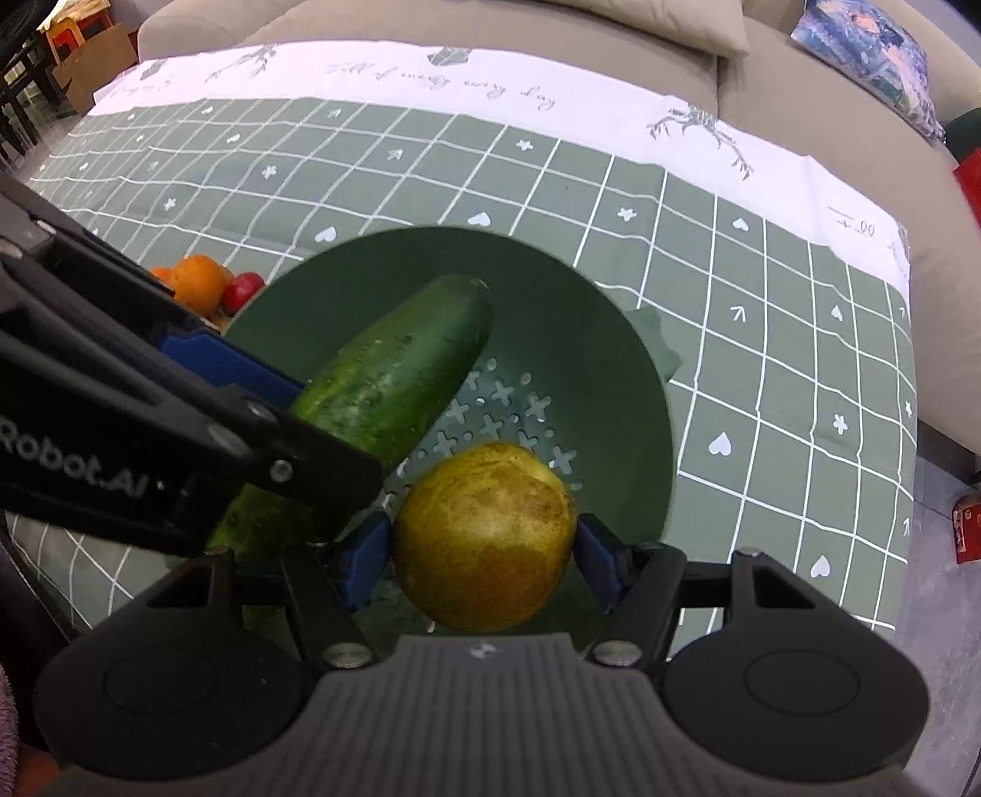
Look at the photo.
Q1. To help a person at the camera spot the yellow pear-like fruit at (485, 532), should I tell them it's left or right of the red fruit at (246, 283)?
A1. right

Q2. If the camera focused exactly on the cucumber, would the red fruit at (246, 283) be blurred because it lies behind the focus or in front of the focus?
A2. behind the focus

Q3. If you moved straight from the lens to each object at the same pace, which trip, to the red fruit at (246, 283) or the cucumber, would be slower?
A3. the red fruit

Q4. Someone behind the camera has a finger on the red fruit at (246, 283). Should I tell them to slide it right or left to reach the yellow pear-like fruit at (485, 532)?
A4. right

